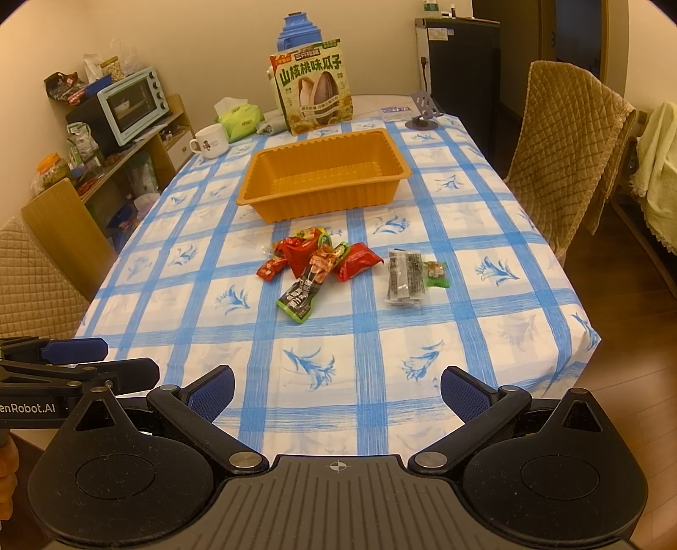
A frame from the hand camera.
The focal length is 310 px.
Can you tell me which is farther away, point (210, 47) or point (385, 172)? point (210, 47)
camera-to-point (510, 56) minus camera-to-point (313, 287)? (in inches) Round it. 67
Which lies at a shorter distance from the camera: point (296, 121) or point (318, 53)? point (318, 53)
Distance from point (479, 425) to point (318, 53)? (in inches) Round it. 34
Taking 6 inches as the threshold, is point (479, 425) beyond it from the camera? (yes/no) no
